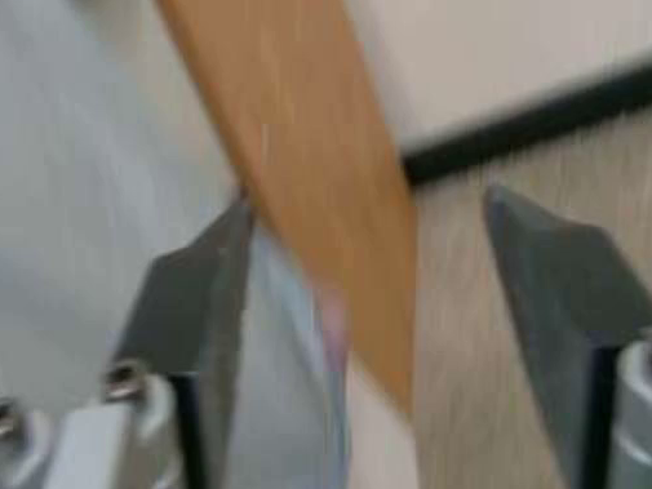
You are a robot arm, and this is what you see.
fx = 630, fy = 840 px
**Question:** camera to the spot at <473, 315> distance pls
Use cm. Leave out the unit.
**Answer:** 68.1

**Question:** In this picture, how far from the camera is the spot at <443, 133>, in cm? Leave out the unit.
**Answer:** 80.0

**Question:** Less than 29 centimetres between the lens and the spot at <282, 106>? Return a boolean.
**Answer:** False

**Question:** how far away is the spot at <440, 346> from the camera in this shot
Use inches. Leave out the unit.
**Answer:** 26.5

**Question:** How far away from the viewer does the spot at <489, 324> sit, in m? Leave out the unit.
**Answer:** 0.665

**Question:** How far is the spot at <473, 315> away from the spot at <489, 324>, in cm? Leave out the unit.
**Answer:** 2.2

